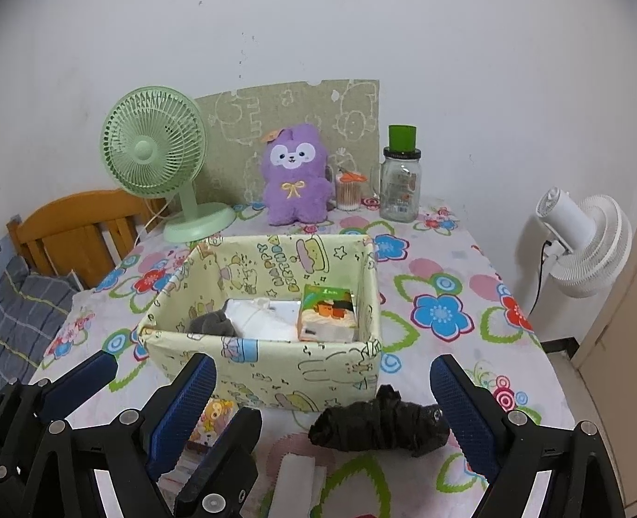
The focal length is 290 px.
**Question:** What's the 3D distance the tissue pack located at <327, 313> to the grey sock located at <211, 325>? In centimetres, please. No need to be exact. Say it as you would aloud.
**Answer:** Eleven centimetres

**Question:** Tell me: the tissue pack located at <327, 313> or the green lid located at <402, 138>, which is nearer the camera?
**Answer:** The tissue pack

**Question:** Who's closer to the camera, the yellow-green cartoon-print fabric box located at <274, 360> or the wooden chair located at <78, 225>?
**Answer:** The yellow-green cartoon-print fabric box

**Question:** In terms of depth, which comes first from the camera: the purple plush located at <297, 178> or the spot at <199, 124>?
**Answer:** The spot at <199, 124>

